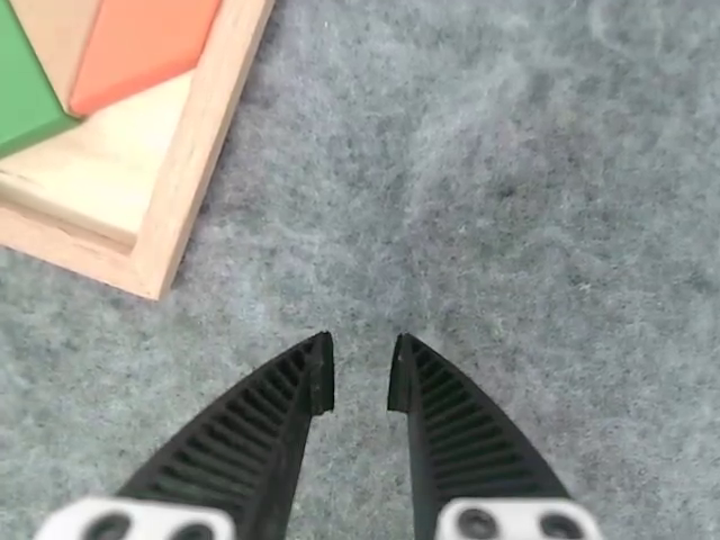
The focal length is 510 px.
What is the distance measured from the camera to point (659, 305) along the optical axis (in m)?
0.15

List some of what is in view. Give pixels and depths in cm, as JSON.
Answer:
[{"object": "tray", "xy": [187, 181], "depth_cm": 13.1}]

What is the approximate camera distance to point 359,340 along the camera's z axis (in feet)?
0.48

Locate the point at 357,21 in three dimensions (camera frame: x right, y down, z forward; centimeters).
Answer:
(0.0, -6.4, 13.6)

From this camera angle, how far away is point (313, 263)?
0.14 m

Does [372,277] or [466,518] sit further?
[372,277]

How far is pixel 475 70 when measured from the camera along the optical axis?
0.451 feet

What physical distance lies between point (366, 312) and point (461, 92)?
65 mm

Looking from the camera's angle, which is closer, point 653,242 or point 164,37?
point 164,37

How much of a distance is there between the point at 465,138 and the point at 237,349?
86 mm

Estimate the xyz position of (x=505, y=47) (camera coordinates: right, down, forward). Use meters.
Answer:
(0.040, -0.058, 0.137)

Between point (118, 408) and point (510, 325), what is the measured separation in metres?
0.11

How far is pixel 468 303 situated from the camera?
14.6cm

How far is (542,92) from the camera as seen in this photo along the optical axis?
13.9 centimetres

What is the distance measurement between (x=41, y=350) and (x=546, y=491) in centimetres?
13.5

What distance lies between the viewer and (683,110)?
0.459 ft

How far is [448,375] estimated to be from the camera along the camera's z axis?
113 millimetres
